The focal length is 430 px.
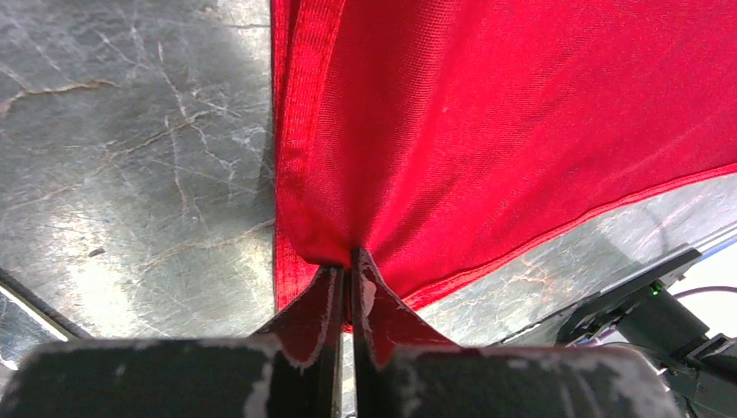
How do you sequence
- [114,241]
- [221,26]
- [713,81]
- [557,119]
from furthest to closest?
[713,81] > [557,119] > [114,241] > [221,26]

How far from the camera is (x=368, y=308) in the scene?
3.64 inches

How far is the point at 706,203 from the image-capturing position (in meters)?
0.36

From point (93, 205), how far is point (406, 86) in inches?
3.10

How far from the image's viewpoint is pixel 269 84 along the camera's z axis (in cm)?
9.3

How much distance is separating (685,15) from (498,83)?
82 mm

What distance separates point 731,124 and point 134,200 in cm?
31.0

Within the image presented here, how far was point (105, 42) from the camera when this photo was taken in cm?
7.2

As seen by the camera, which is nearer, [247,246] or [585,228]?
[247,246]

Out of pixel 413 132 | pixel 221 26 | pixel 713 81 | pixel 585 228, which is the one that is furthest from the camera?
pixel 585 228

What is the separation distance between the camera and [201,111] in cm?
8.9

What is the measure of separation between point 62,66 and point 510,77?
115 millimetres

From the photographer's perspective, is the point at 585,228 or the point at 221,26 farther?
the point at 585,228

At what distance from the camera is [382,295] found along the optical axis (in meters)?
0.10

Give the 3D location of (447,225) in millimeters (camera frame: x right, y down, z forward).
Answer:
(31, 7, 174)

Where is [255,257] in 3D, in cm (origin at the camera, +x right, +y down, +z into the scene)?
(-3.4, 1.5, 13.0)

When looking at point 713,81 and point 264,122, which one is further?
point 713,81

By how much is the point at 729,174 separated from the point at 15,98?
1.418 ft

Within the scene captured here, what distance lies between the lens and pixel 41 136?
0.252 feet

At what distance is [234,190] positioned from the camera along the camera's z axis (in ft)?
0.35

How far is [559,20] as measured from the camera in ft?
0.41

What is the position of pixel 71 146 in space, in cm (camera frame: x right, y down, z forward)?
(-5.7, -1.2, 8.1)

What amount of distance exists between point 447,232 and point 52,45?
14.2cm
